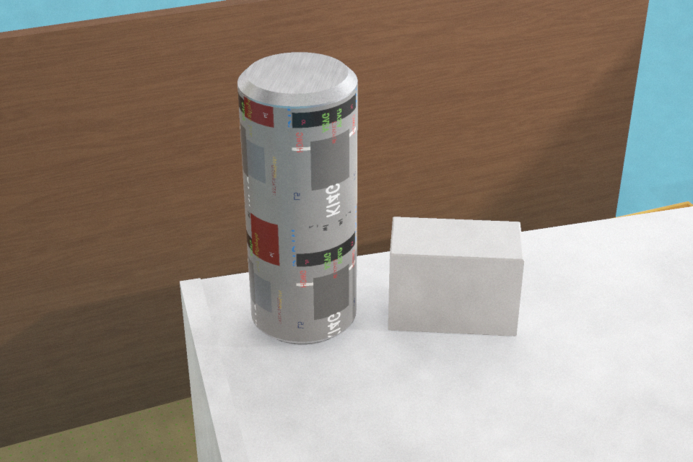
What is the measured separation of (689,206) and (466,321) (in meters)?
0.95

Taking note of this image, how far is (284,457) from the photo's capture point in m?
0.46

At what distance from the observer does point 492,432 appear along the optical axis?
0.47 m

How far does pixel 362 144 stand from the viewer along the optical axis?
1.43 metres

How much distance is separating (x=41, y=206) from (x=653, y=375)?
940 millimetres

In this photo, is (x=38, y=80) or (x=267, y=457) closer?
(x=267, y=457)

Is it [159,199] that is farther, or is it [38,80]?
[159,199]

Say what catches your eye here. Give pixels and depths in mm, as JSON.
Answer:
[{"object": "block", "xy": [455, 276], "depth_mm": 512}]

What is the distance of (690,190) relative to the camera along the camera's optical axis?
294.1 cm

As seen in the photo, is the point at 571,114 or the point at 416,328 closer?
the point at 416,328

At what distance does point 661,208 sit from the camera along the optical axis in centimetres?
137.7

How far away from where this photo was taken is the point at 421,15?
53.71 inches

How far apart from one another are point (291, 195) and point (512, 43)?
3.368 ft

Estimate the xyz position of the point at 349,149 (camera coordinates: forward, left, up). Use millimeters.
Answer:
(476, -1, 36)

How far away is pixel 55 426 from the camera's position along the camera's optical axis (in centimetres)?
145.9

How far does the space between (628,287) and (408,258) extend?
0.435 feet

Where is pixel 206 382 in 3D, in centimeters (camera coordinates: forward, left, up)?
(49.9, 6.5, -7.0)

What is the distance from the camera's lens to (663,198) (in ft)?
9.53
